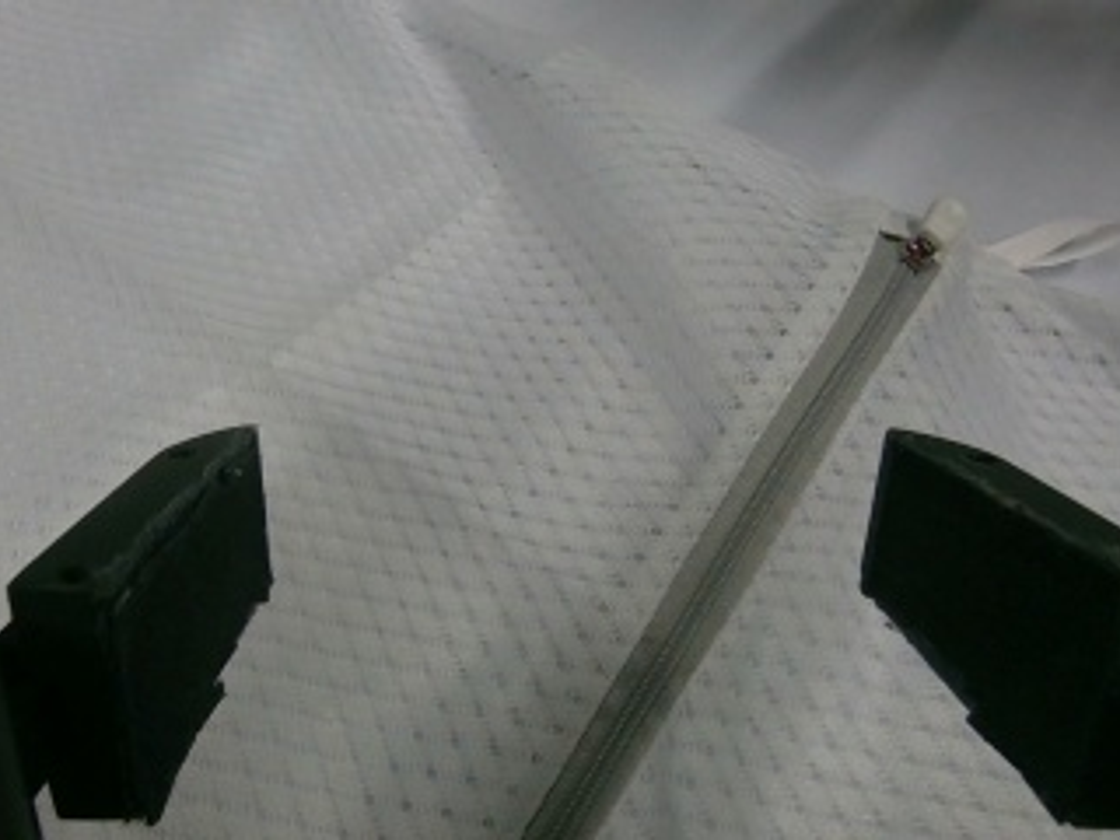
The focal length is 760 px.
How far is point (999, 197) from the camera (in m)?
0.23
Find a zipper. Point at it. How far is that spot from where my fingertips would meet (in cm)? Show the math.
Where the fingertips would meet: at (565, 470), depth ~ 11.4 cm
Zipper: at (736, 540), depth ~ 17.0 cm
Forward = object depth - fingertip depth = 17.0 - 11.4 = 5.6 cm
Right of the fingertips ~ 4.3 cm
Down from the fingertips ~ 1.9 cm
Distance = sqrt(forward**2 + right**2 + down**2) = sqrt(5.6**2 + 4.3**2 + 1.9**2) = 7.3 cm
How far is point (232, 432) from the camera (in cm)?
9.4
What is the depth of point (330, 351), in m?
0.19
